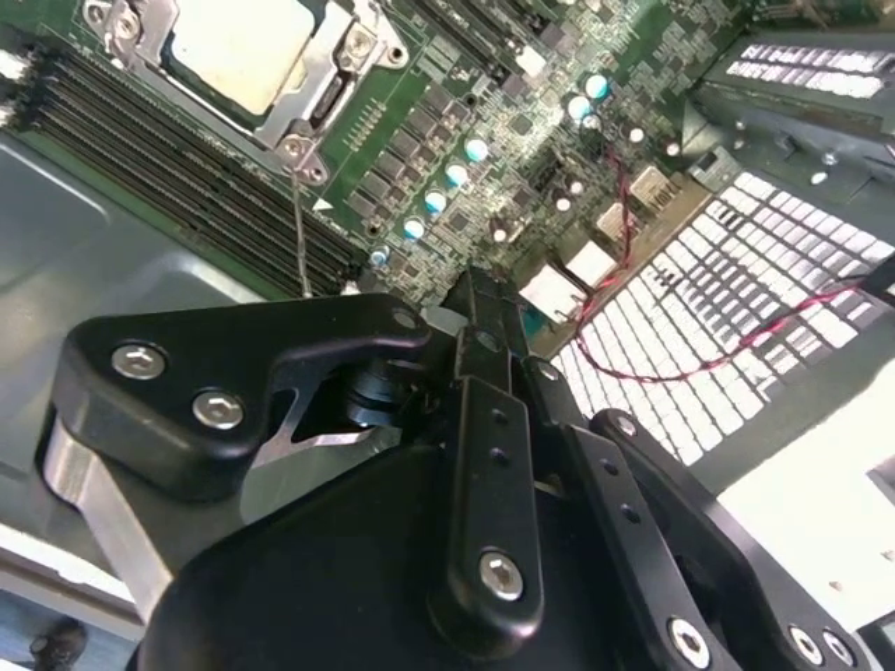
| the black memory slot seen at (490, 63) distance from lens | 202mm. |
